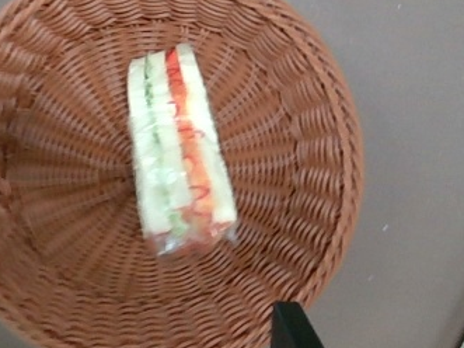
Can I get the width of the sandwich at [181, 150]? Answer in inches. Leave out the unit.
2.0
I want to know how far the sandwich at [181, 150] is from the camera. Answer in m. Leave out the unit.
0.318
